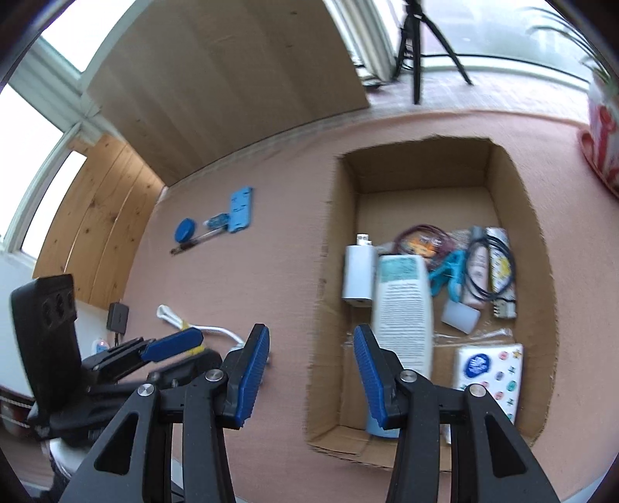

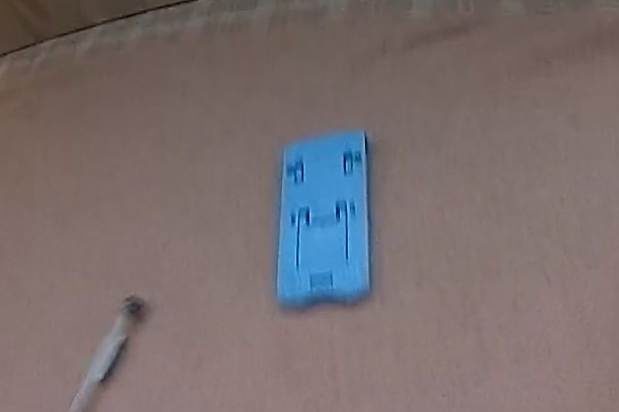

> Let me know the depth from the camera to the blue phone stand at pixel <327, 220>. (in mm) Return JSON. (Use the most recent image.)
{"estimate_mm": 245}
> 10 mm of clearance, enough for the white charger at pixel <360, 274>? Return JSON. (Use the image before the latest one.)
{"estimate": false}
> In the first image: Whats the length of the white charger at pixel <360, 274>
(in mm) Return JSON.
{"estimate_mm": 64}
